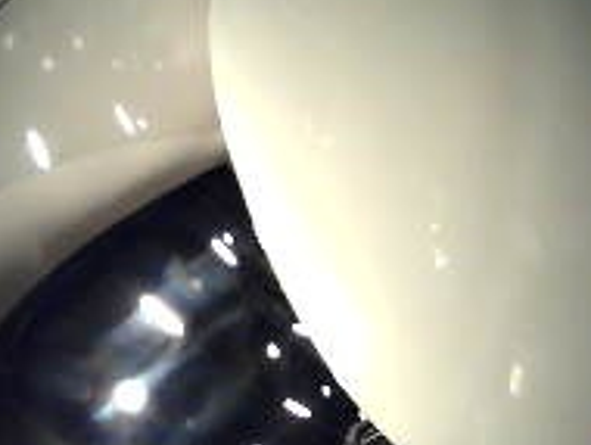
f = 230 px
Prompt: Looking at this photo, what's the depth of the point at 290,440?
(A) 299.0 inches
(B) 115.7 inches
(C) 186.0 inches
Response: (B) 115.7 inches

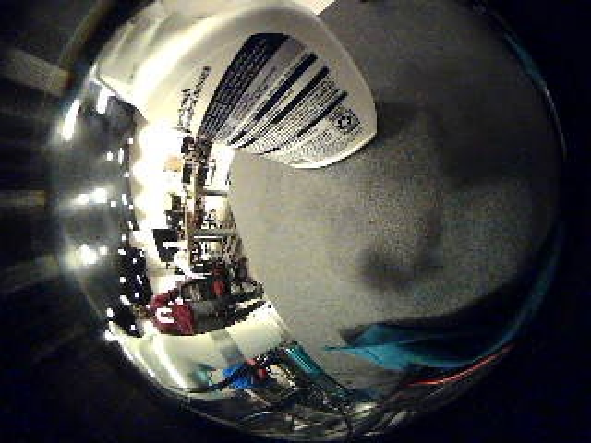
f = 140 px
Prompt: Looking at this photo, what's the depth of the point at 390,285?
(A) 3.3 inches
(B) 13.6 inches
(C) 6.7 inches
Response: (A) 3.3 inches

